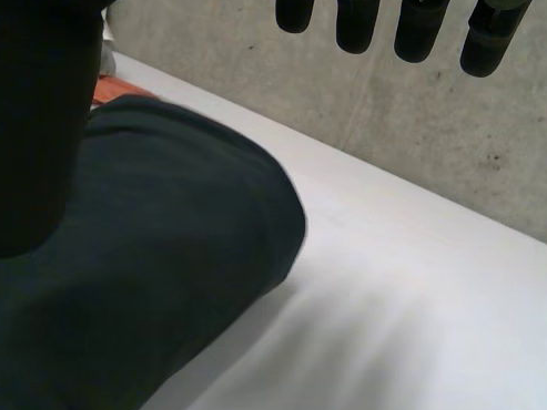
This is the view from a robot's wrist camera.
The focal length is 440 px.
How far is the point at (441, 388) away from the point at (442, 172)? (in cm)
roughly 41.8 centimeters
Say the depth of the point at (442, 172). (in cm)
Close to 61.6 centimeters.
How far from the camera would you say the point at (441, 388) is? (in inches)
The depth is 10.0 inches.
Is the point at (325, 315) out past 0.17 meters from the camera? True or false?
True.
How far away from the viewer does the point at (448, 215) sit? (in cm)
The depth is 54.8 centimeters.
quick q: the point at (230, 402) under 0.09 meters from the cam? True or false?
False.
